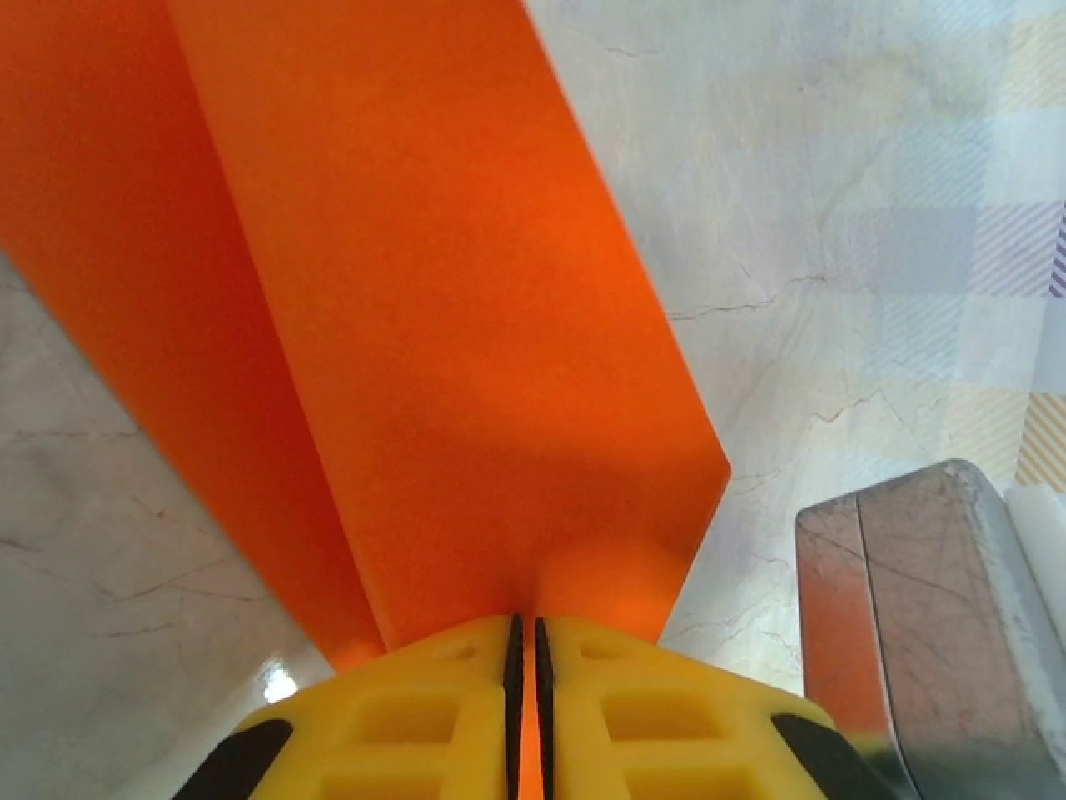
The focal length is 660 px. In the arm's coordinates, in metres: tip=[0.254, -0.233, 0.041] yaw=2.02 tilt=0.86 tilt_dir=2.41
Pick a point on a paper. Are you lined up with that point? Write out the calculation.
Paper: at (418, 319)
Going straight down, the gripper lands at: (421, 597)
Offset right in the picture ≈ -0.002 m
Offset up in the picture ≈ 0.046 m
Picture right, in the arm's axes = (cos(yaw), sin(yaw)) = (cos(2.02), sin(2.02)) = (-0.434, 0.901)
Picture up, in the arm's axes = (-sin(yaw), cos(yaw)) = (-0.901, -0.434)
Move = offset right * picture right + offset up * picture up = -0.002 * (-0.434, 0.901) + 0.046 * (-0.901, -0.434) = (-0.041, -0.022) m
New position = tip + move = (0.254, -0.233) + (-0.041, -0.022) = (0.213, -0.255) m
Length of the move = sqrt((-0.041)^2 + (-0.022)^2) = 0.047 m
Lined up (within 0.02 m)? 0.047 >= 0.02, so no
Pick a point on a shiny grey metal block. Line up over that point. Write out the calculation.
Shiny grey metal block: at (916, 619)
Going straight down, the gripper lands at: (421, 597)
Offset right in the picture ≈ 0.017 m
Offset up in the picture ≈ 0.014 m, ignoring height (the point only appears below the landing spot because of the viewpoint)
Picture right, in the arm's axes = (cos(yaw), sin(yaw)) = (cos(2.02), sin(2.02)) = (-0.434, 0.901)
Picture up, in the arm's axes = (-sin(yaw), cos(yaw)) = (-0.901, -0.434)
Move = offset right * picture right + offset up * picture up = 0.017 * (-0.434, 0.901) + 0.014 * (-0.901, -0.434) = (-0.020, 0.009) m
New position = tip + move = (0.254, -0.233) + (-0.020, 0.009) = (0.234, -0.224) m
Length of the move = sqrt((-0.020)^2 + 0.009^2) = 0.022 m
Lined up to begin with (within 0.02 m)? 0.022 >= 0.02, so no
